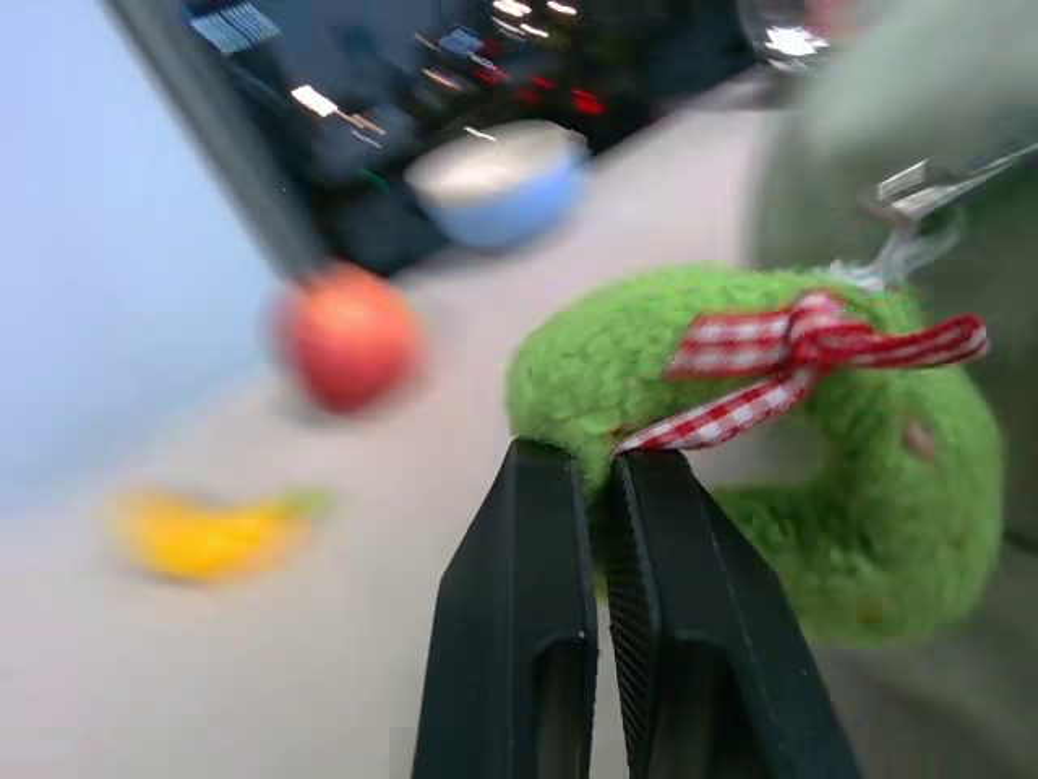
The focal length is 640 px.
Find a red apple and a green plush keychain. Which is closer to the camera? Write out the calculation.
Red apple: at (351, 336), depth ≈ 38.7 cm
Green plush keychain: at (672, 357), depth ≈ 8.1 cm
Comparison: 8.1 < 38.7
Closer: green plush keychain
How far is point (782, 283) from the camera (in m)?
0.085
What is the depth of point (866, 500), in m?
0.082
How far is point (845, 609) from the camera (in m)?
0.083
